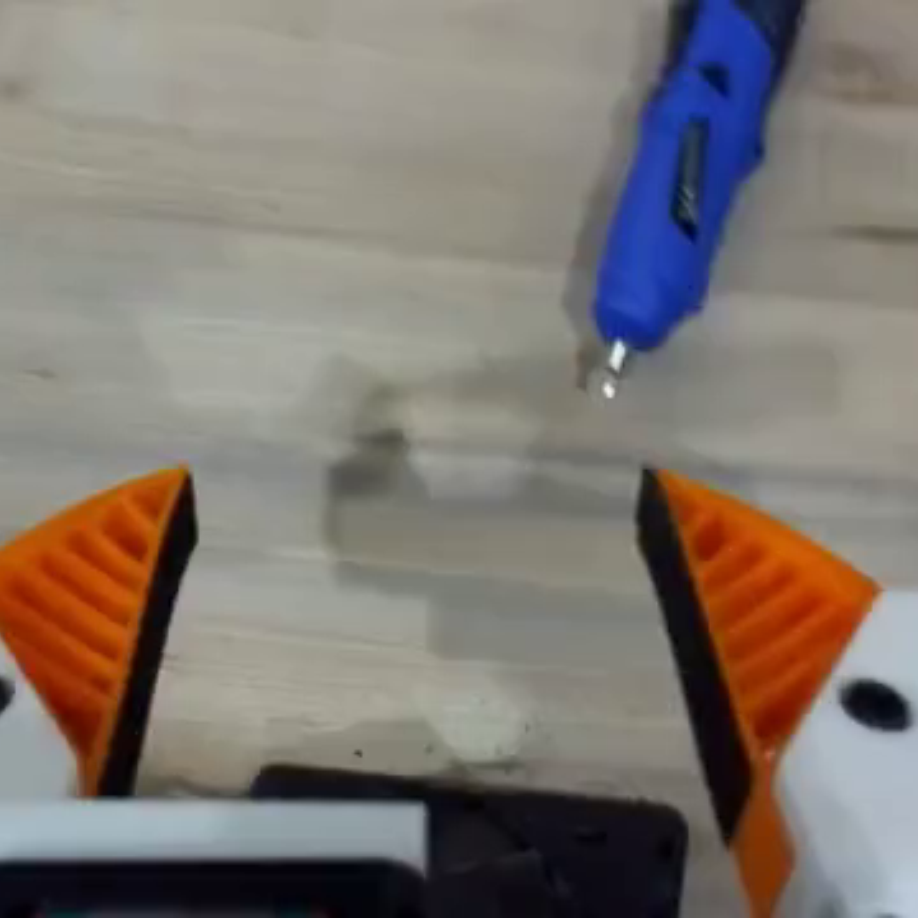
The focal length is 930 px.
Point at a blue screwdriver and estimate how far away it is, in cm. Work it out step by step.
Pixel: (699, 151)
Edges: (629, 176), (729, 206)
Size in pixels = sqrt((729 - 629)^2 + (206 - 176)^2) = 104 px
Actual size ≈ 4.3 cm
Depth = focal length * actual size / size in pixels = 930 * 4.3 / 104 = 38.5 cm
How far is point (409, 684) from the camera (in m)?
0.441
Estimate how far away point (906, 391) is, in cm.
43.1
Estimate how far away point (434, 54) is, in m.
0.425
